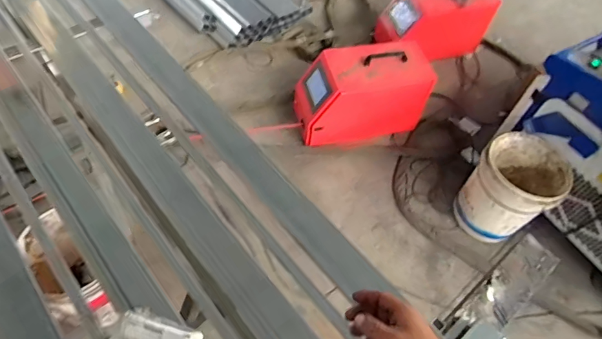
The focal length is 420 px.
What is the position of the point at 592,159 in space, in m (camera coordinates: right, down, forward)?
(1.059, -0.036, 1.519)

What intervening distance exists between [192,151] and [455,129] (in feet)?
5.274

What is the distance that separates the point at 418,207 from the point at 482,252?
1.008ft

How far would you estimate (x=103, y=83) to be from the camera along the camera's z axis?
3.096 ft

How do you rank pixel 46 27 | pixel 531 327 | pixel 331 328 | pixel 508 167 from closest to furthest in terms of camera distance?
pixel 331 328
pixel 46 27
pixel 531 327
pixel 508 167

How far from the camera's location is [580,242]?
1.679m

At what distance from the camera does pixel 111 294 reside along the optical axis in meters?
0.706

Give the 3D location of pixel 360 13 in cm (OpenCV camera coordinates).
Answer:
(34.3, -90.5, 242.7)

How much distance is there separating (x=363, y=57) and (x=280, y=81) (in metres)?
0.541

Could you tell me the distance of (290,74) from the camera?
2.150 metres

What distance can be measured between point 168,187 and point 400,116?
134.5cm

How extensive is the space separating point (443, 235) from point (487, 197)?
268 mm

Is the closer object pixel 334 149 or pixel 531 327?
pixel 531 327

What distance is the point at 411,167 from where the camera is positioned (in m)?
1.898

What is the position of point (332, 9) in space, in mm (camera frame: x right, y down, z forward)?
(189, -947, 2476)

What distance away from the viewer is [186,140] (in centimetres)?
91.1

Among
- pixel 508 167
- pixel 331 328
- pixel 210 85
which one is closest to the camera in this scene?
pixel 331 328

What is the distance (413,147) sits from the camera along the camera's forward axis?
6.764ft

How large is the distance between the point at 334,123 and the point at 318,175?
10.42 inches

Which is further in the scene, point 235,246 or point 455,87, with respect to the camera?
point 455,87

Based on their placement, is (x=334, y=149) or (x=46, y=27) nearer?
(x=46, y=27)

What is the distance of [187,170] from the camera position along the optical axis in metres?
0.867

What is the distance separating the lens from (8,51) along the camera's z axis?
3.353 feet
